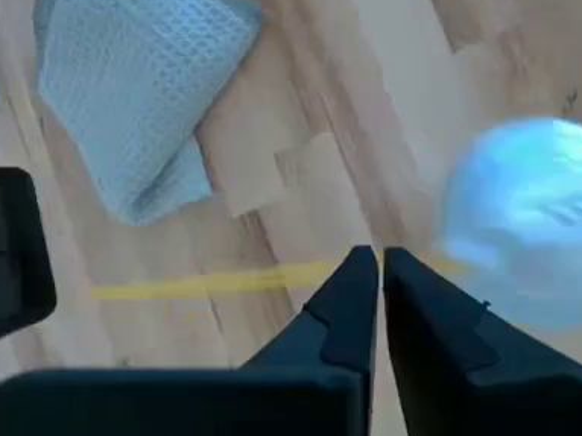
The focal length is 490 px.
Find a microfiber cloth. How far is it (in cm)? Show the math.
Location: (146, 34)
Edge pixels: (38, 50), (212, 101)
Size in pixels = √((212 - 38)² + (101 - 50)²) = 181 px
Real size ≈ 12.0 cm
Distance = focal length × real size / size in pixels = 490 × 12.0 / 181 = 32.5 cm
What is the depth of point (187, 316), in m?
0.354
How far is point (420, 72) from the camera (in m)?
0.313
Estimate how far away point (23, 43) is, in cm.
38.5
